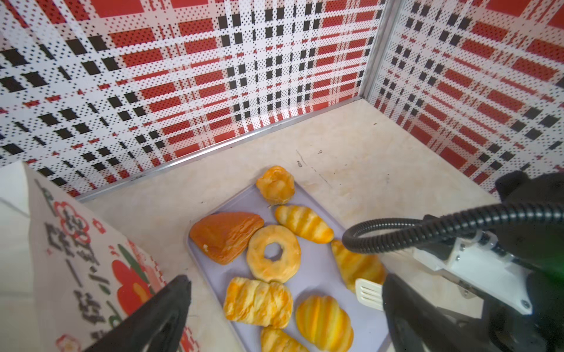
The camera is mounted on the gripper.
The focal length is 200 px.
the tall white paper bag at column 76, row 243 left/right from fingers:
200 millimetres left
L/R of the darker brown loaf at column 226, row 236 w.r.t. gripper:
Left
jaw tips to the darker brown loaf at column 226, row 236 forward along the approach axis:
222 millimetres
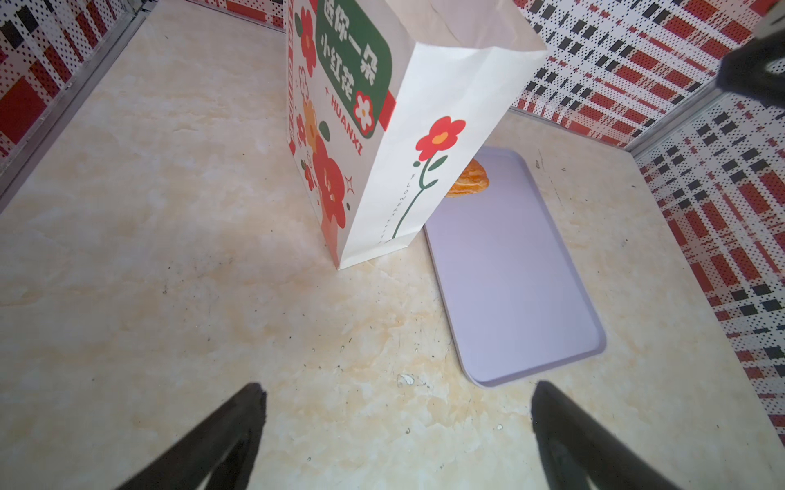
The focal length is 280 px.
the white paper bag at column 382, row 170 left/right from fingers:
9 millimetres left
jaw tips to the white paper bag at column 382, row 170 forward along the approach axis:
143 millimetres
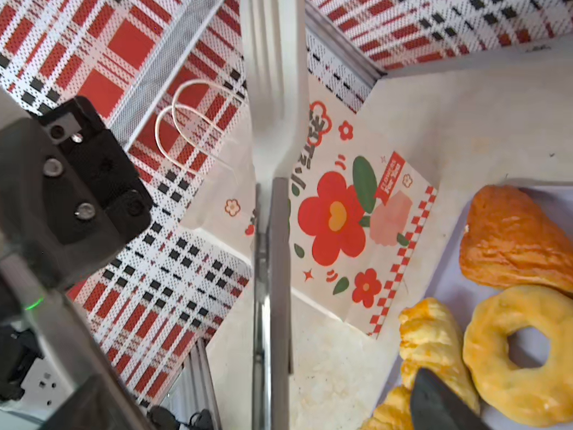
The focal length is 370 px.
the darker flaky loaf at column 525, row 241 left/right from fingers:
246 millimetres right
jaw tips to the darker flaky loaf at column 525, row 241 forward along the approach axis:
211 millimetres
